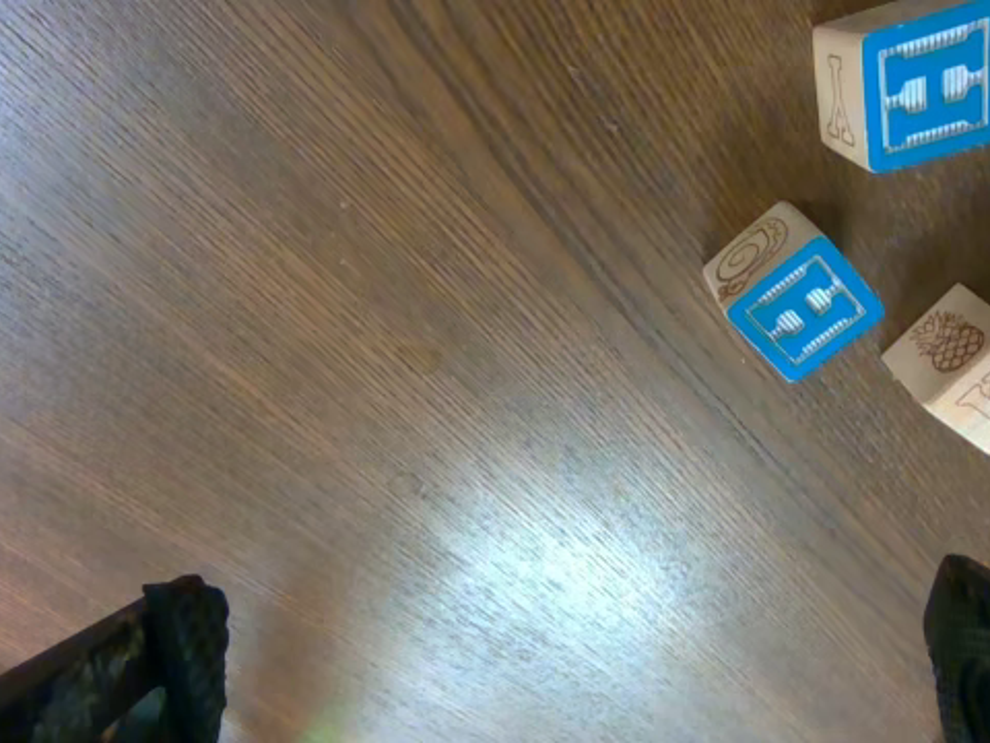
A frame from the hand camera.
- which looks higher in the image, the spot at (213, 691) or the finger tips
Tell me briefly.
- The finger tips are higher in the image.
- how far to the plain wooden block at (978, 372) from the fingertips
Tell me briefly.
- Measured from the fingertips, the plain wooden block at (978, 372) is 5.5 in away.
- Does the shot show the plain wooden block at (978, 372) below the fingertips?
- No.
